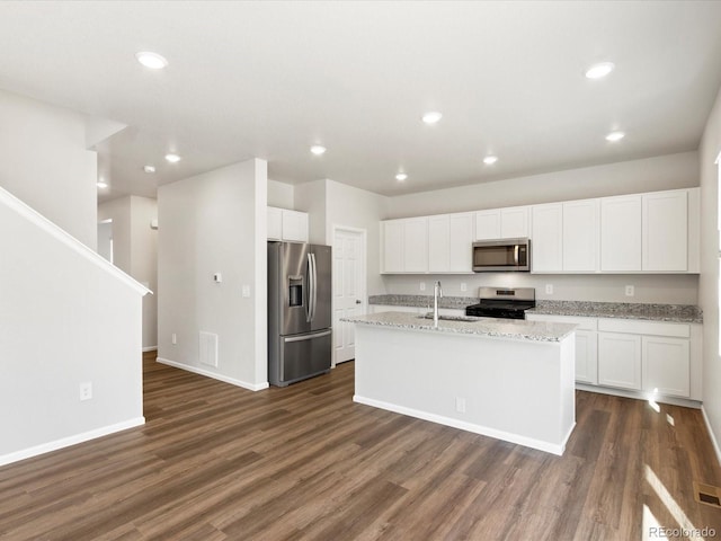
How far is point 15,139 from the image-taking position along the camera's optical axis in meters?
3.22

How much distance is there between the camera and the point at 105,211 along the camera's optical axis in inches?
283

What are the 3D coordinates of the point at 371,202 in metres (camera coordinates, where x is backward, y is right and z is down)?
(-6.39, 0.17, -1.11)

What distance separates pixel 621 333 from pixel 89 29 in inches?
203

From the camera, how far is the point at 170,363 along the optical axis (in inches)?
225

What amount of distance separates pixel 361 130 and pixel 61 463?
3.50 metres

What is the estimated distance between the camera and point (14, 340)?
2.80 metres

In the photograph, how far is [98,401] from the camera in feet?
10.6

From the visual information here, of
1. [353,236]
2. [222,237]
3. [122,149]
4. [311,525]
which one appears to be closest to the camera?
[311,525]

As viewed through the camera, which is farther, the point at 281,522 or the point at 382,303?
the point at 382,303

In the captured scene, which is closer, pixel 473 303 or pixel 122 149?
pixel 122 149

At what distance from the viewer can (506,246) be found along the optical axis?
5156 mm

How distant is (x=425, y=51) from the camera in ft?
7.72

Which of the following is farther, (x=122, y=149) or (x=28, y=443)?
(x=122, y=149)

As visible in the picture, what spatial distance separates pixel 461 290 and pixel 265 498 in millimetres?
4319

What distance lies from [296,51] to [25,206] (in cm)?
225

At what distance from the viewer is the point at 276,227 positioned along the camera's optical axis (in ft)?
17.1

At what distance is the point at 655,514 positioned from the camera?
2184mm

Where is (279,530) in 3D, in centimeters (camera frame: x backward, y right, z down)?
(-207, -42, 136)

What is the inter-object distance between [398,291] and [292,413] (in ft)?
10.9

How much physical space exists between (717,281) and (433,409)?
7.88ft

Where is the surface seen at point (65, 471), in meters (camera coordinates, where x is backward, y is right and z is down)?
(-2.67, -1.99, 1.36)

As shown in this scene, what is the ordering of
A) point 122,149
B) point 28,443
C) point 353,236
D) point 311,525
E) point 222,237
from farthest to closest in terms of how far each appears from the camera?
point 353,236 → point 222,237 → point 122,149 → point 28,443 → point 311,525
